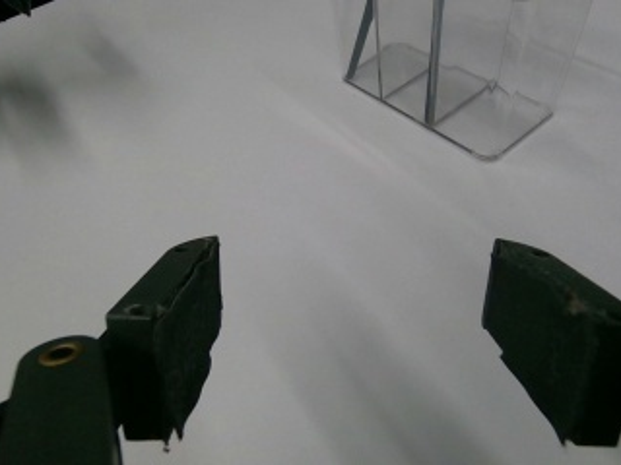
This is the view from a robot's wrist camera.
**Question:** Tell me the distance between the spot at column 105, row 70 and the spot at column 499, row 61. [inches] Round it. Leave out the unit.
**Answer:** 13

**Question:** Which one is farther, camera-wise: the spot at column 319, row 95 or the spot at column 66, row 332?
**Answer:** spot at column 319, row 95

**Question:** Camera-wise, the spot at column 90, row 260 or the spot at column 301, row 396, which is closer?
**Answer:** spot at column 301, row 396

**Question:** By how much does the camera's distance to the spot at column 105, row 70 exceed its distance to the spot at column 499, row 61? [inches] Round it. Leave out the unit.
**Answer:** 8

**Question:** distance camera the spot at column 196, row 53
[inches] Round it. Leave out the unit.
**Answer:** 14

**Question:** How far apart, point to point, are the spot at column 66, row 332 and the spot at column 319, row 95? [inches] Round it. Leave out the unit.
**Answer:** 8

